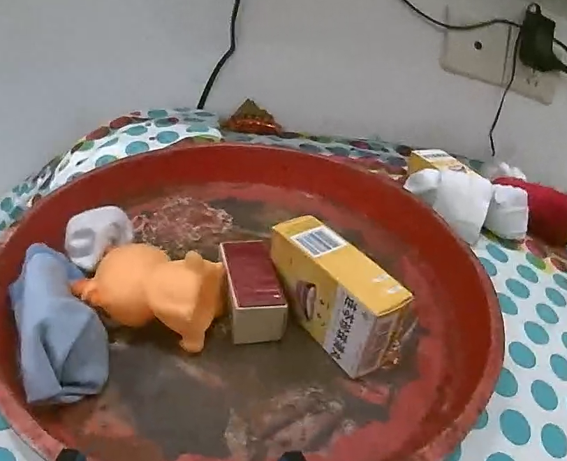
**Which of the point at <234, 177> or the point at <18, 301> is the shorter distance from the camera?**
the point at <18, 301>

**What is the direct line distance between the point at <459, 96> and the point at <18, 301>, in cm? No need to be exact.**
54 cm

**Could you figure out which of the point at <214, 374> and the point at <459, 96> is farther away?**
the point at <459, 96>

